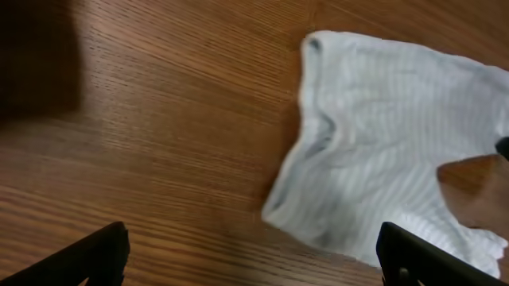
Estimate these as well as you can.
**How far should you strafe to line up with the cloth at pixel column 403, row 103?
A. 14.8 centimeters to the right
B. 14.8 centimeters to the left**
A

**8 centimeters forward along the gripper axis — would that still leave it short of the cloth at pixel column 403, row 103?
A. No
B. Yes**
B

